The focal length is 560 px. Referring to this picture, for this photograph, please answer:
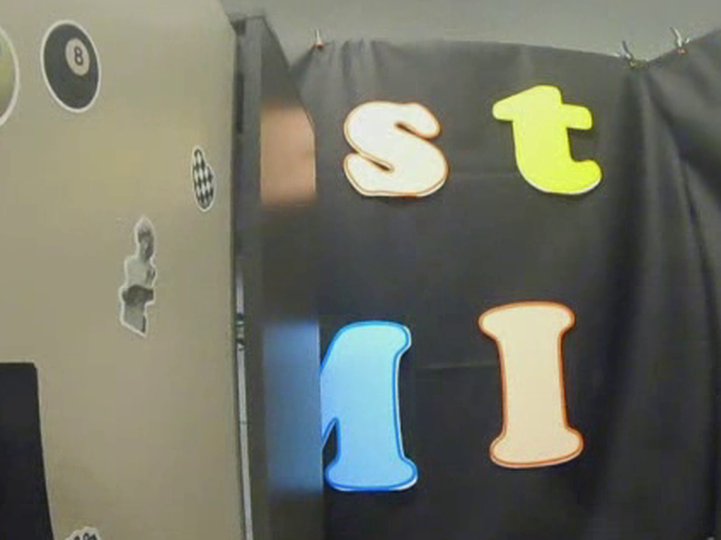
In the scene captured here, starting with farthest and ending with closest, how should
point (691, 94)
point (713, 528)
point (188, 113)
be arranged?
point (691, 94) → point (713, 528) → point (188, 113)

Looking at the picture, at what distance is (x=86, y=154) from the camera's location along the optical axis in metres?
0.204

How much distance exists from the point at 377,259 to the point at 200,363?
1.980ft

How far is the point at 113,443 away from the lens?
0.199 meters

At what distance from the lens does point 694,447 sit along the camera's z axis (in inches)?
27.38

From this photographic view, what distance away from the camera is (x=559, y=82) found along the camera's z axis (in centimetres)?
101.0

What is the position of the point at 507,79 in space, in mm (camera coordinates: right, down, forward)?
(293, -447, 1017)

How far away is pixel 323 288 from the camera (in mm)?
878

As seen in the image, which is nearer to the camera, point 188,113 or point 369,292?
point 188,113

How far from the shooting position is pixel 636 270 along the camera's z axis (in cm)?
86.7

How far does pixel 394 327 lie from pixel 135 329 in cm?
64.8

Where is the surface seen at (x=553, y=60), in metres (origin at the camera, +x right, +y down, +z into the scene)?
(0.403, -0.522, 1.033)

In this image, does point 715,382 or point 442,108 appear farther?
point 442,108

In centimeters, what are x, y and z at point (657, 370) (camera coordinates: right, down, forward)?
(48.6, 15.6, 78.5)

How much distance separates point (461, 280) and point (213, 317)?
598 millimetres

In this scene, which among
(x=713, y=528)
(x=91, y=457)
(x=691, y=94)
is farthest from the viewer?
(x=691, y=94)

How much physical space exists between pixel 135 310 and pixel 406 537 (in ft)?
2.324

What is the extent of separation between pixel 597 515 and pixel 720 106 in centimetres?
83.1

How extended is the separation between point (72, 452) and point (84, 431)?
0.013 meters

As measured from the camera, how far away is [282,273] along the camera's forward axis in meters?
0.467

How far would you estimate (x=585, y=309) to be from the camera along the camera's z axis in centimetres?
85.2

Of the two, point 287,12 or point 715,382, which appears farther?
point 287,12

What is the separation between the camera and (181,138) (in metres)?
0.309
